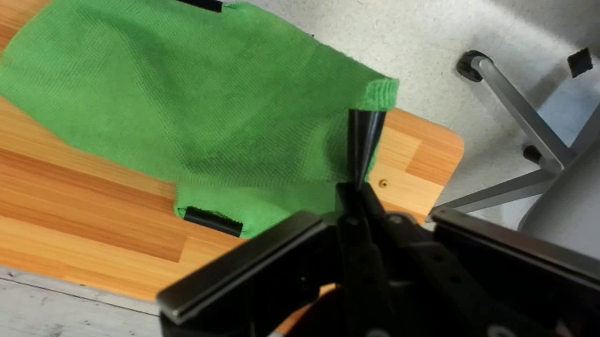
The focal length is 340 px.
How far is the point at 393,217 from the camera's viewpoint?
0.426ft

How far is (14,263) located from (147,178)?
0.141m

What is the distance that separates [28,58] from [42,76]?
13mm

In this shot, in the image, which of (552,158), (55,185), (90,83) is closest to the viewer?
(90,83)

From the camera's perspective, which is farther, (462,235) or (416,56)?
(416,56)

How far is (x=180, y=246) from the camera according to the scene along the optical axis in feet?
1.001

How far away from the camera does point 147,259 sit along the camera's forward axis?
30.6 centimetres

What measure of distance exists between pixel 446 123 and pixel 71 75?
0.890 m

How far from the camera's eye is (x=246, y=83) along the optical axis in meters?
0.236

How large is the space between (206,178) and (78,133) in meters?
0.100

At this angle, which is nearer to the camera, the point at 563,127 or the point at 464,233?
the point at 464,233

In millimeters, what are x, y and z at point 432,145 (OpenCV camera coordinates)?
(111, -20, 288)

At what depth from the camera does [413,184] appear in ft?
0.986

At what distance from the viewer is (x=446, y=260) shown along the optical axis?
98mm

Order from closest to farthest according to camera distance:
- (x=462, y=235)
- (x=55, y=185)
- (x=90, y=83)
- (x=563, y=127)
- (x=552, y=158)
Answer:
(x=462, y=235), (x=90, y=83), (x=55, y=185), (x=552, y=158), (x=563, y=127)

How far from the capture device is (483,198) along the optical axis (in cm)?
91.7

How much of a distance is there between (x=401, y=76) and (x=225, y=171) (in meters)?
0.746

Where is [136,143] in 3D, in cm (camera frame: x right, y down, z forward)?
(-11.6, -1.8, 24.3)

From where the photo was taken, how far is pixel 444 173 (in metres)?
0.298

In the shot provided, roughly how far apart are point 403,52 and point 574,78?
0.480 meters

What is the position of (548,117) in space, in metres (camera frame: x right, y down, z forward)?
(0.684, -0.145, 0.950)

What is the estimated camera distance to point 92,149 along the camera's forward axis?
9.81 inches

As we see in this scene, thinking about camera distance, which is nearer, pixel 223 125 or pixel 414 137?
pixel 223 125
